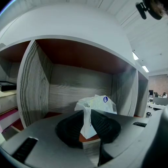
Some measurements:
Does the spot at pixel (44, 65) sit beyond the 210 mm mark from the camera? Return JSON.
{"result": false}
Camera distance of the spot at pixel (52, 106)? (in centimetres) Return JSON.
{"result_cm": 17.8}
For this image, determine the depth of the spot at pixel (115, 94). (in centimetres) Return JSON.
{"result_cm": 20.9}
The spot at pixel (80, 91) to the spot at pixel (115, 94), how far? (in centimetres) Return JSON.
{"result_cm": 16.7}
